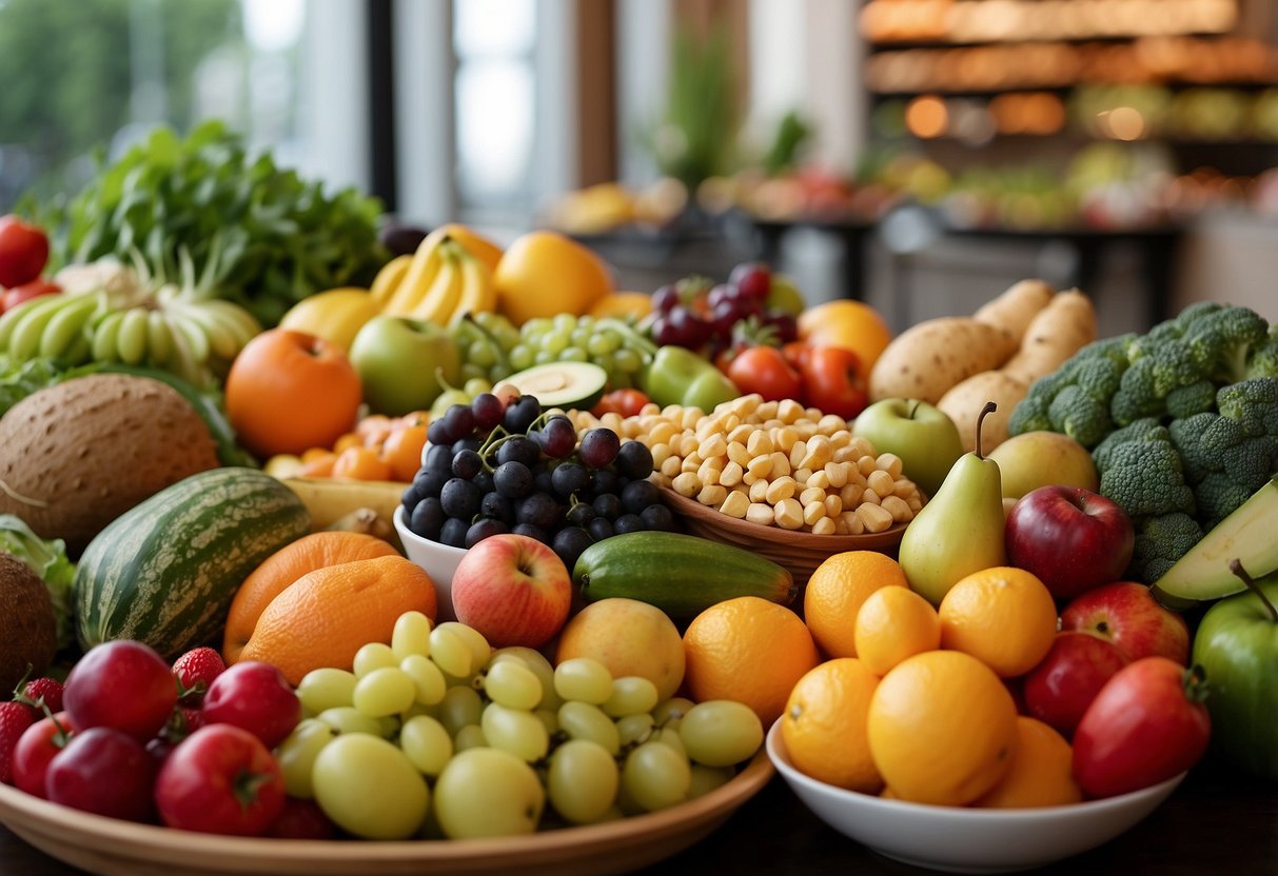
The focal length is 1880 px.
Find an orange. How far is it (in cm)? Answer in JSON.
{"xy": [337, 614], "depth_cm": 98.7}
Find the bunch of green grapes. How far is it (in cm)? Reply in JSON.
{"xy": [498, 738], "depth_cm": 87.5}
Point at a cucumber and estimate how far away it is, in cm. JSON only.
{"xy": [677, 572], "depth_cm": 101.6}
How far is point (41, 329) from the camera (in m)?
1.464
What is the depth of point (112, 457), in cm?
123.0
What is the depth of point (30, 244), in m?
1.502
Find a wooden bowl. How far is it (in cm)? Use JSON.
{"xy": [775, 536], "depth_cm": 104.6}
